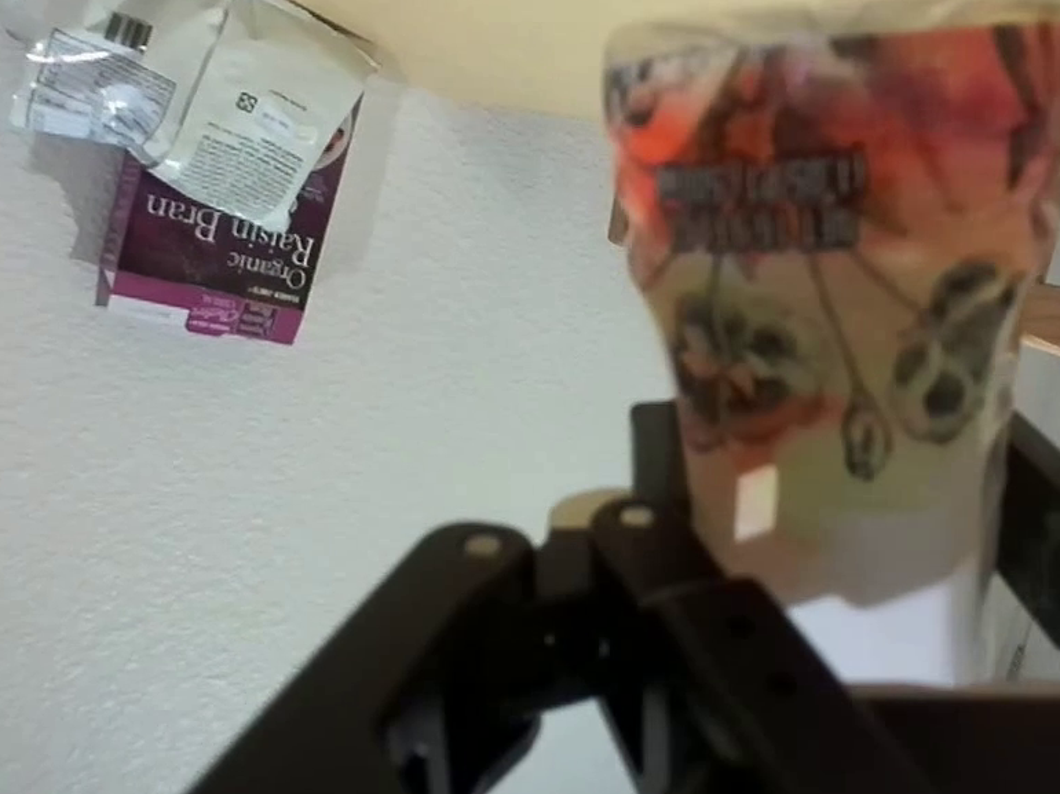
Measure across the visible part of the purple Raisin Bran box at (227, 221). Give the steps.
True span ≈ 19.9 cm
Opposite edges: (117, 196), (322, 243)
Apparent span = √((322 - 117)² + (243 - 196)²) = 210 px
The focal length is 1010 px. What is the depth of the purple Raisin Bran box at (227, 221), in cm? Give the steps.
Depth = focal length · true span / apparent span = 1010 · 19.9 / 210 = 95.7 cm
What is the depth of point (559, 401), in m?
1.478
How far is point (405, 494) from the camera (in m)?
1.333
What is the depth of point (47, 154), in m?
0.935
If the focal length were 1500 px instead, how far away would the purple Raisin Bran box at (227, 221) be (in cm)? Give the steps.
Depth = focal length · true span / apparent span = 1500 · 19.9 / 210 = 142.1 cm
